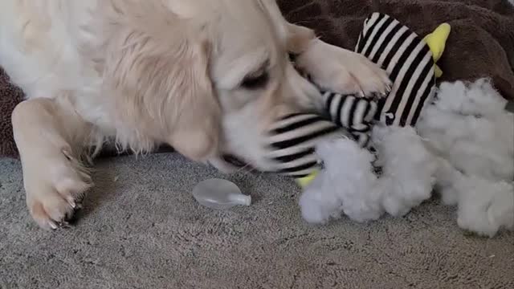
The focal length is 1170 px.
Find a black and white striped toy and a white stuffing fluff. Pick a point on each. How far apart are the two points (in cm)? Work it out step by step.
Black and white striped toy: at (356, 109), depth ≈ 150.0 cm
White stuffing fluff: at (426, 164), depth ≈ 140.4 cm
Offset in the image plane ≈ 10.2 cm
Depth offset = 150.0 − 140.4 = 9.6 cm
Total distance = √(offset in the image plane² + depth offset²) = √(10.2² + 9.6²) = 14.0 cm
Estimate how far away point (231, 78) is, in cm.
148.8
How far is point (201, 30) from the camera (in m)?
1.464
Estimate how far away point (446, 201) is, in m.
1.455
